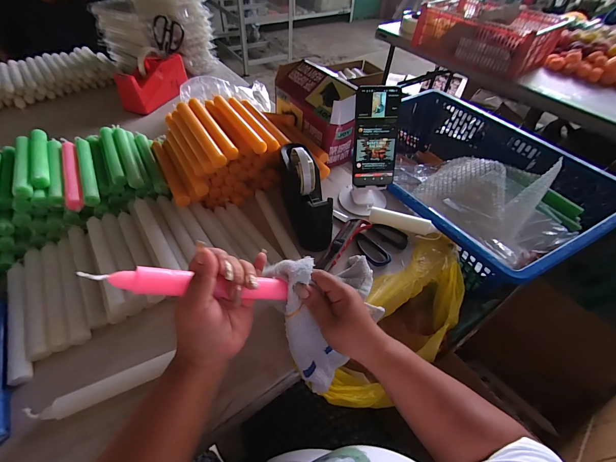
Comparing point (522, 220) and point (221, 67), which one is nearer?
point (522, 220)

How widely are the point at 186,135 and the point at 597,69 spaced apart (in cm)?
148.4

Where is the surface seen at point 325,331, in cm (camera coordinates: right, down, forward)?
(1.9, 11.0, 31.8)

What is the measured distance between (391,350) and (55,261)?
52.0cm

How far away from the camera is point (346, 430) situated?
0.45 metres

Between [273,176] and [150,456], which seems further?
[273,176]

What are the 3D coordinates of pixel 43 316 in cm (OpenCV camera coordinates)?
(-36.1, 11.7, 39.6)

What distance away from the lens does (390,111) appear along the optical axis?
1.604 feet

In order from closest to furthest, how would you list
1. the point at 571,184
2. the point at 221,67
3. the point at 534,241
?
the point at 534,241 → the point at 571,184 → the point at 221,67

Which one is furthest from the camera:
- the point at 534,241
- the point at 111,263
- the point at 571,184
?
the point at 571,184

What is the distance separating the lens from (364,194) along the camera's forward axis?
0.60 m

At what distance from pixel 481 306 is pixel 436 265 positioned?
57.8 centimetres

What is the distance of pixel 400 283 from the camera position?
468mm

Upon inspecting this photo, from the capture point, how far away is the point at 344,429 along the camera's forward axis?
45.0 centimetres

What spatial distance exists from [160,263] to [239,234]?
132 millimetres

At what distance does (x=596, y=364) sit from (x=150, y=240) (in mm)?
960

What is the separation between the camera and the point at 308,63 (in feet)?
2.25

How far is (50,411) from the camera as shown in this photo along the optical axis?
327mm

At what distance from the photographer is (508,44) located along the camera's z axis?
101.8 centimetres

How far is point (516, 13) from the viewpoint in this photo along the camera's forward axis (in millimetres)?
1193

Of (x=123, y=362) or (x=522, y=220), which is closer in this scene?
(x=123, y=362)

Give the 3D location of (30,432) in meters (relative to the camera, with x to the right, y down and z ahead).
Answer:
(-0.303, 0.220, 0.317)

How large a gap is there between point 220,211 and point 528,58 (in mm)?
1296
